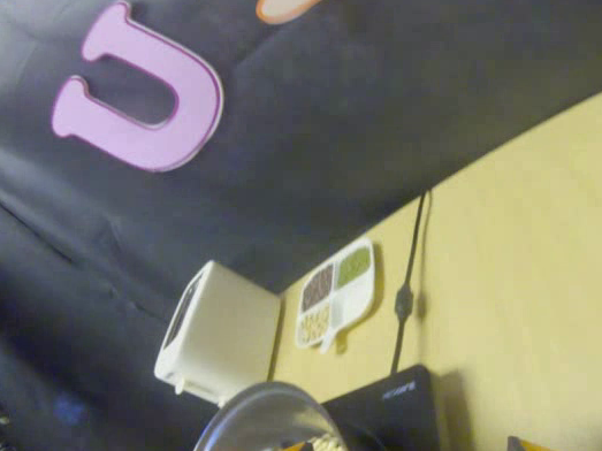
Checking: how far is the spot at pixel column 212, row 258 from my camera right now? [cm] -> 71.0
In terms of distance from the camera, does the spot at pixel column 553, row 79 exceed the spot at pixel column 495, row 274? (Y/N) -> Y
What's the range from the camera to the spot at pixel column 595, row 367? [cm] -> 18.7
please estimate depth for the spot at pixel column 571, row 243
[cm] -> 28.5
The spot at pixel column 594, row 221 is how far from the camera? [cm] -> 27.8
